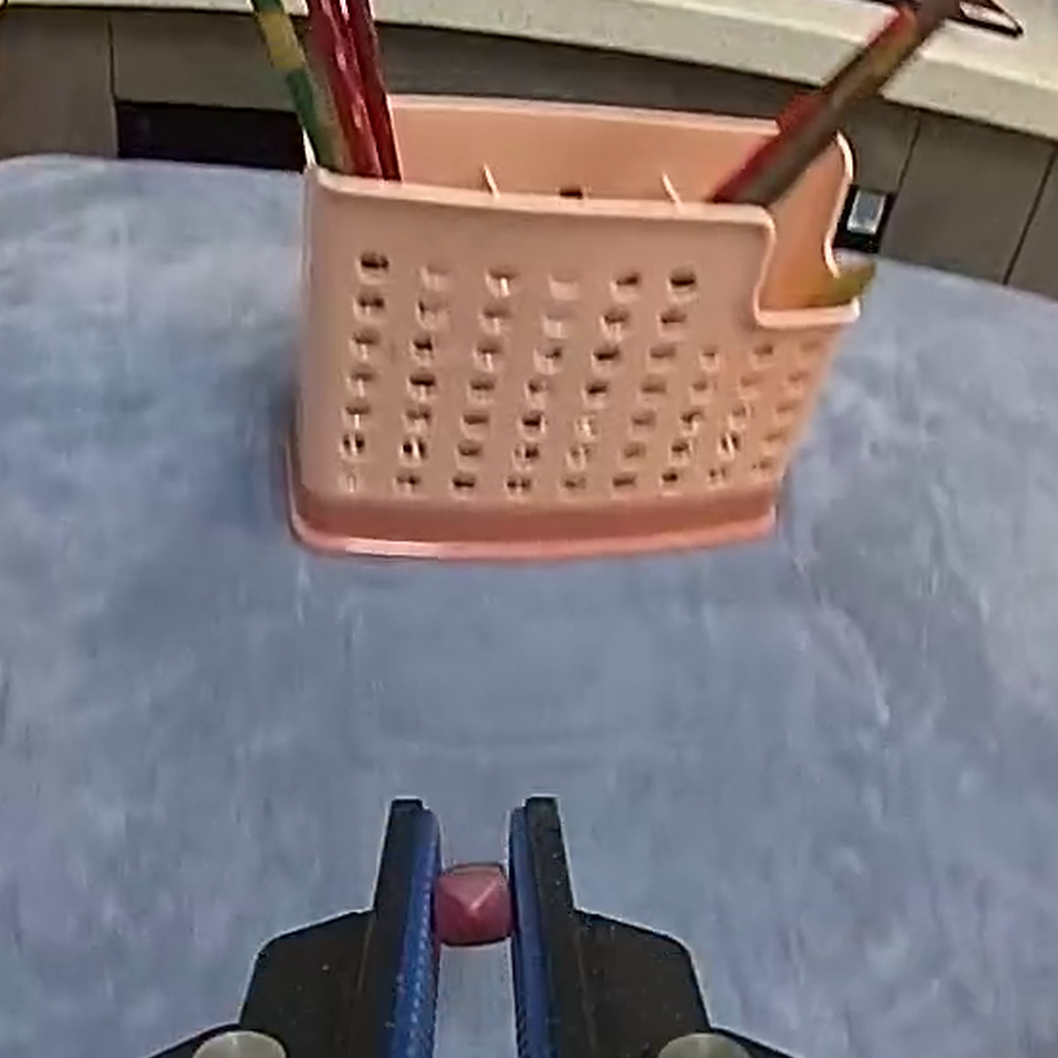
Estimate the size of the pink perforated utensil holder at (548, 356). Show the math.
Physical size ~ 15.8 cm
Edge pixels: (563, 555), (587, 107)
Apparent size = sqrt((587 - 563)**2 + (555 - 107)**2) = 449 px
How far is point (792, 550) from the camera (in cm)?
44.5
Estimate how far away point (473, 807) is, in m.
0.34
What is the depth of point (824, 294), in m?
0.39
